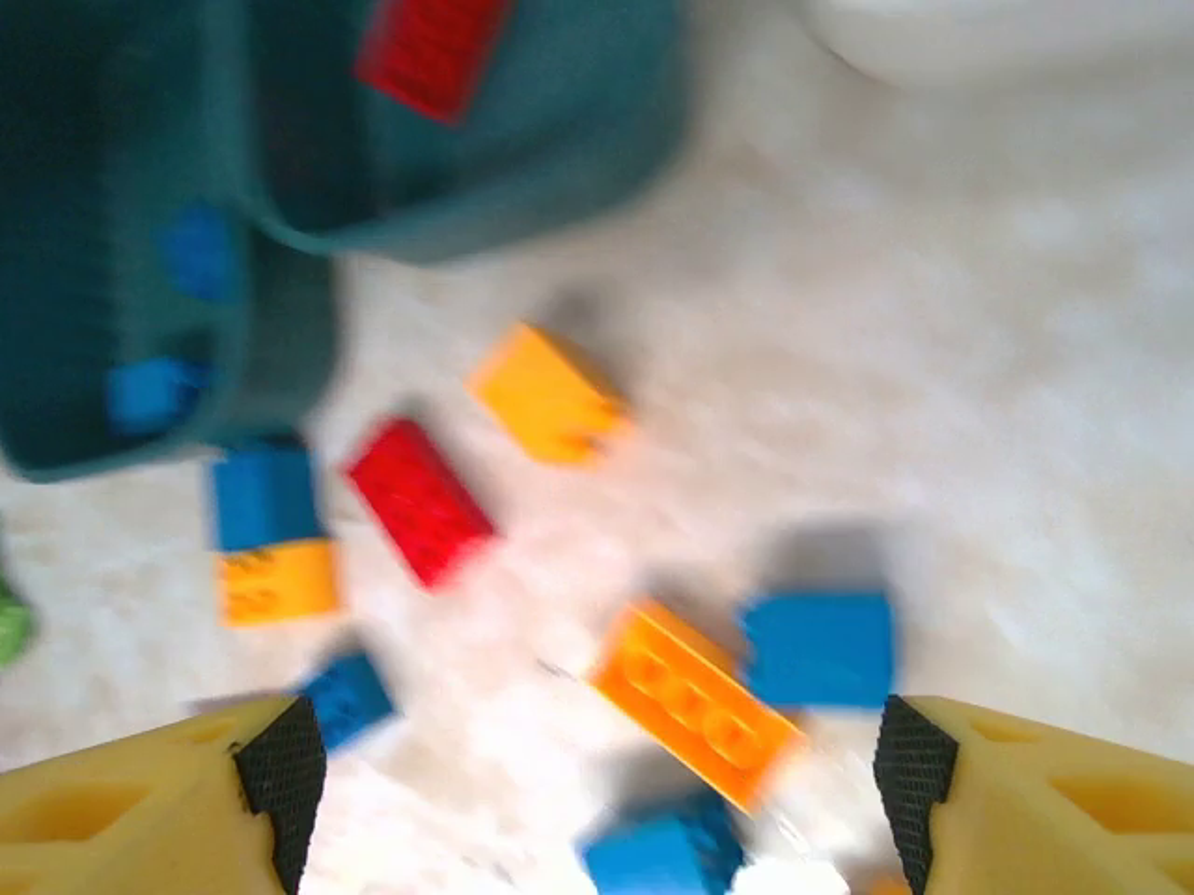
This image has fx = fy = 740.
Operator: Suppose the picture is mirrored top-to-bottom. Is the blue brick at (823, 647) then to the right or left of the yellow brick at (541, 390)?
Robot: right
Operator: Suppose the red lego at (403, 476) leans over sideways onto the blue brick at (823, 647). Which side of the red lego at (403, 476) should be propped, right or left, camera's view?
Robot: right
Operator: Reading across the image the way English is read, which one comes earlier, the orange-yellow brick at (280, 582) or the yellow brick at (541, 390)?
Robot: the orange-yellow brick
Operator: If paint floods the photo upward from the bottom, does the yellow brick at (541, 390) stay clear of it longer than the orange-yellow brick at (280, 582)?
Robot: yes
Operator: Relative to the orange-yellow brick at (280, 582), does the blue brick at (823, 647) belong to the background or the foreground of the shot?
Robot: the foreground
